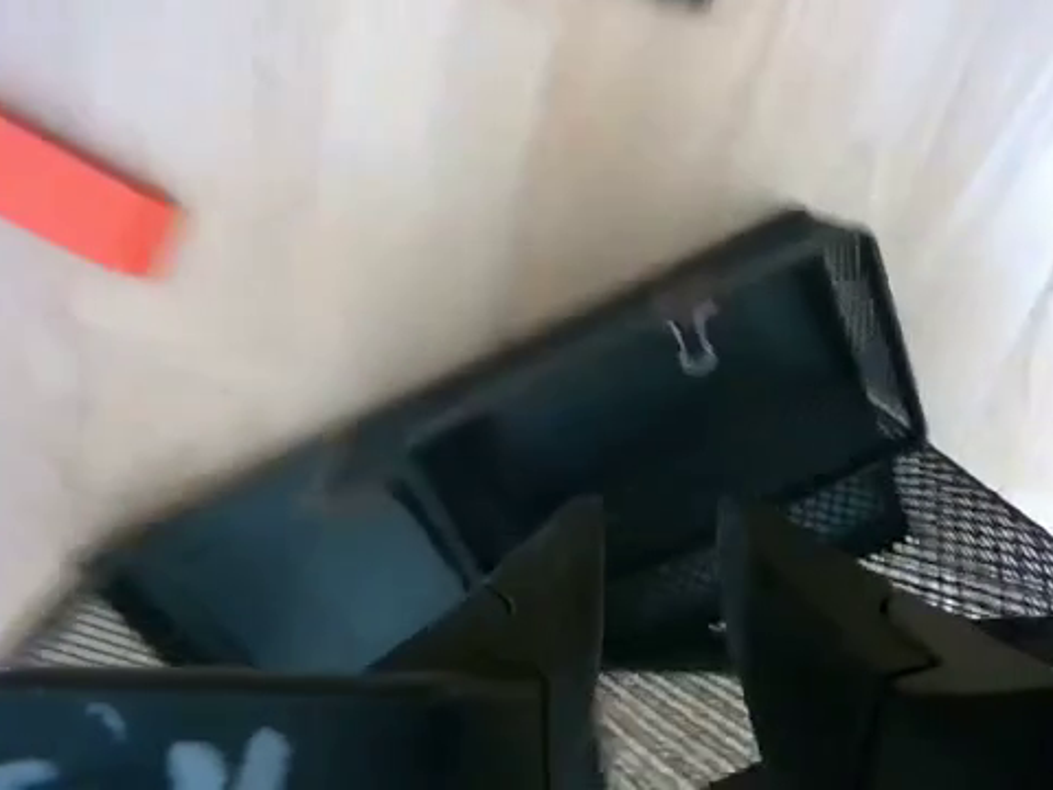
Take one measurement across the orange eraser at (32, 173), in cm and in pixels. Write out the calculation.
Actual span ≈ 1.9 cm
Endpoints: (9, 219), (49, 141)
Span in pixels = √((49 - 9)² + (219 - 141)²) = 88 px
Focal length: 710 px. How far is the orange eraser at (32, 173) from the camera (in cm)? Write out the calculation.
Depth = focal length × actual span / span in pixels = 710 × 1.9 / 88 = 15.3 cm
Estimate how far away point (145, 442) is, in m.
0.179
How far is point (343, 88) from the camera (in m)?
0.154
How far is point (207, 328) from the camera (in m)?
0.170
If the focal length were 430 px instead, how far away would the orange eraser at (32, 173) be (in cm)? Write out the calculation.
Depth = focal length × actual span / span in pixels = 430 × 1.9 / 88 = 9.3 cm
